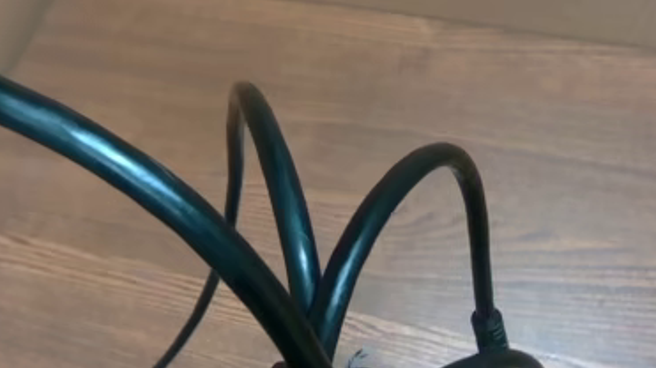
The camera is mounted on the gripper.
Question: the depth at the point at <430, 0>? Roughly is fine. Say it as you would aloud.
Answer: six hundred ninety millimetres

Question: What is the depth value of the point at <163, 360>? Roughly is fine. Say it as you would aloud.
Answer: five hundred forty-six millimetres

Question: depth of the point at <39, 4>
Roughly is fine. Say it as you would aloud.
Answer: seven hundred sixty-five millimetres

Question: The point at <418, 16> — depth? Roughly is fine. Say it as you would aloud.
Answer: seven hundred seventeen millimetres

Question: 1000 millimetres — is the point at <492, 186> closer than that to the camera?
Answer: yes

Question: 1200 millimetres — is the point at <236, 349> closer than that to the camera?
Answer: yes

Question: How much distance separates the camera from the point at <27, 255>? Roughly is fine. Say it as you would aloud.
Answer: six hundred nine millimetres

